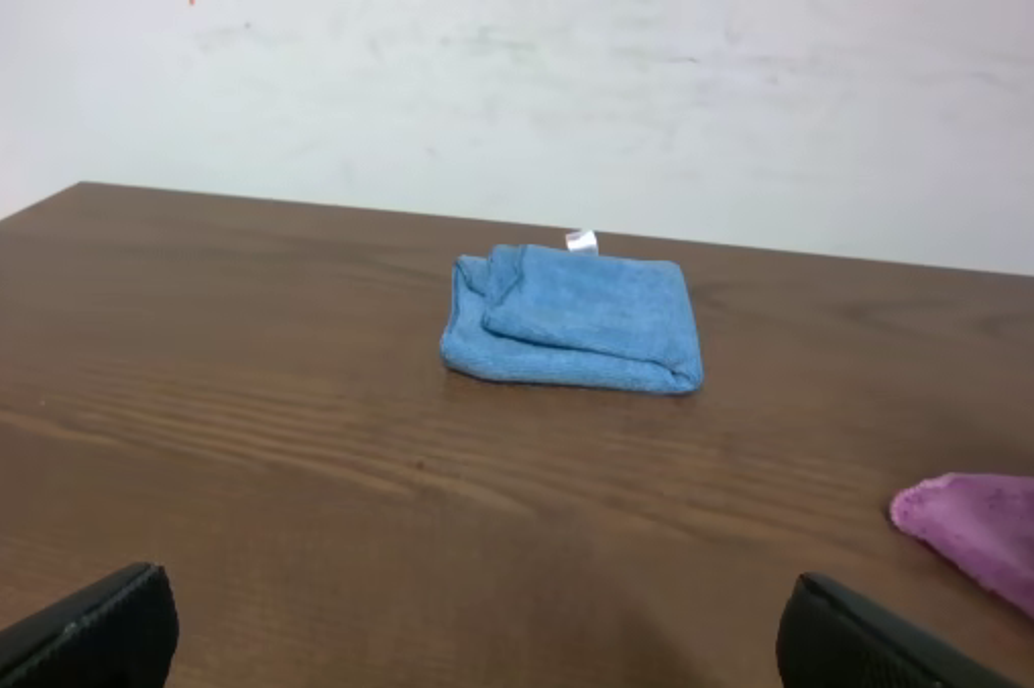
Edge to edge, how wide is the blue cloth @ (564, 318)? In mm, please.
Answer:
Roughly 155 millimeters.
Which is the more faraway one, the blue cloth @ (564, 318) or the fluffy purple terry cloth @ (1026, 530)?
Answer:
I'd go with the blue cloth.
